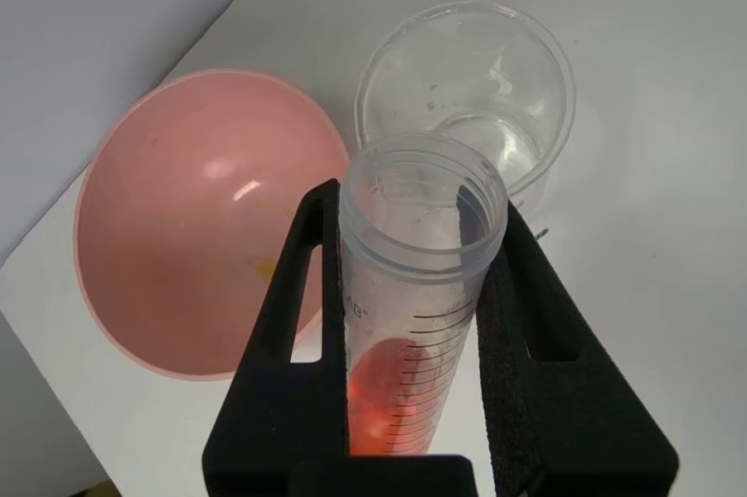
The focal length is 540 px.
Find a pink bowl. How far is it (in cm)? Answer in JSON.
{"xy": [220, 148], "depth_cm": 30.3}
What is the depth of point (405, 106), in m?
0.253
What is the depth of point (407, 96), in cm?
24.8
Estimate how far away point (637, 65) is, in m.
0.285
